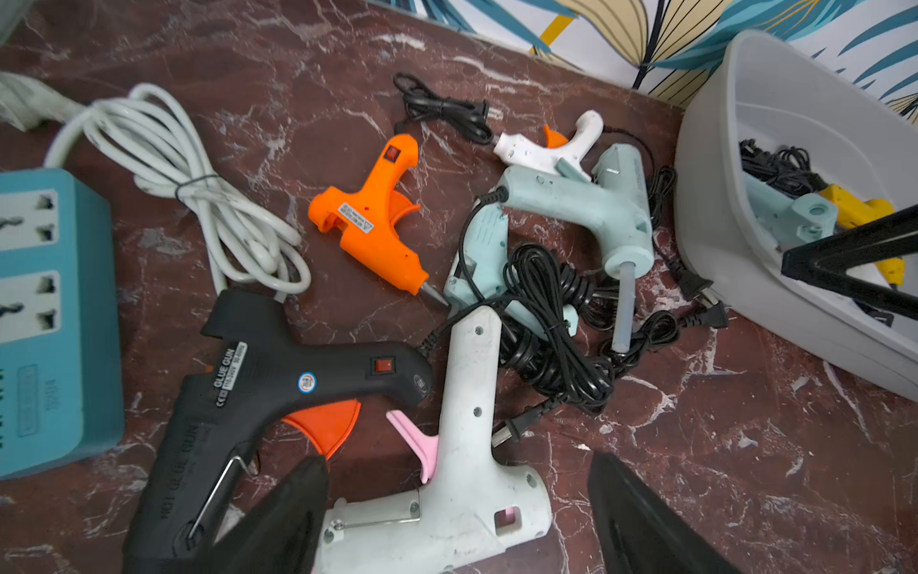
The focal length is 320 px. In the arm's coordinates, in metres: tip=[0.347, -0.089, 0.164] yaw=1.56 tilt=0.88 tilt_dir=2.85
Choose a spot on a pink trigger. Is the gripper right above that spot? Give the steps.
Pink trigger: at (422, 443)
Going straight down, the gripper lands at: (393, 438)
Error right in the image ≈ 0.015 m
Error up in the image ≈ -0.002 m
Image right, in the arm's axes = (cos(yaw), sin(yaw)) = (cos(1.56), sin(1.56)) = (0.011, 1.000)
Image up, in the arm's axes = (-sin(yaw), cos(yaw)) = (-1.000, 0.011)
Move = error right × image right + error up × image up = 0.015 × (0.011, 1.000) + (-0.002) × (-1.000, 0.011) = (0.002, 0.015) m
New position = tip + move = (0.347, -0.089) + (0.002, 0.015) = (0.349, -0.074) m
Length of the move = √(0.002² + 0.015²) = 0.015 m
Lined up (within 0.02 m)? 0.015 < 0.02, so yes
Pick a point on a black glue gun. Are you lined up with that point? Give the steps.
Black glue gun: at (272, 377)
Going straight down, the gripper lands at: (393, 438)
Error right in the image ≈ -0.076 m
Error up in the image ≈ 0.034 m
Image right, in the arm's axes = (cos(yaw), sin(yaw)) = (cos(1.56), sin(1.56)) = (0.011, 1.000)
Image up, in the arm's axes = (-sin(yaw), cos(yaw)) = (-1.000, 0.011)
Move = error right × image right + error up × image up = -0.076 × (0.011, 1.000) + 0.034 × (-1.000, 0.011) = (-0.035, -0.076) m
New position = tip + move = (0.347, -0.089) + (-0.035, -0.076) = (0.312, -0.165) m
Length of the move = √((-0.035)² + (-0.076)²) = 0.084 m
Lined up (within 0.02 m)? 0.084 ≥ 0.02, so no
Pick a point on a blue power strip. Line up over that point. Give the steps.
Blue power strip: at (81, 365)
Going straight down, the gripper lands at: (393, 438)
Error right in the image ≈ -0.170 m
Error up in the image ≈ 0.038 m
Image right, in the arm's axes = (cos(yaw), sin(yaw)) = (cos(1.56), sin(1.56)) = (0.011, 1.000)
Image up, in the arm's axes = (-sin(yaw), cos(yaw)) = (-1.000, 0.011)
Move = error right × image right + error up × image up = -0.170 × (0.011, 1.000) + 0.038 × (-1.000, 0.011) = (-0.040, -0.170) m
New position = tip + move = (0.347, -0.089) + (-0.040, -0.170) = (0.307, -0.259) m
Length of the move = √((-0.040)² + (-0.170)²) = 0.175 m
Lined up before moving (within 0.02 m)? 0.175 ≥ 0.02, so no
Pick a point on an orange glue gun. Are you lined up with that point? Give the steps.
Orange glue gun: at (368, 212)
Going straight down, the gripper lands at: (393, 438)
Error right in the image ≈ -0.033 m
Error up in the image ≈ 0.153 m
Image right, in the arm's axes = (cos(yaw), sin(yaw)) = (cos(1.56), sin(1.56)) = (0.011, 1.000)
Image up, in the arm's axes = (-sin(yaw), cos(yaw)) = (-1.000, 0.011)
Move = error right × image right + error up × image up = -0.033 × (0.011, 1.000) + 0.153 × (-1.000, 0.011) = (-0.153, -0.031) m
New position = tip + move = (0.347, -0.089) + (-0.153, -0.031) = (0.194, -0.120) m
Length of the move = √((-0.153)² + (-0.031)²) = 0.156 m
Lined up (within 0.02 m)? 0.156 ≥ 0.02, so no
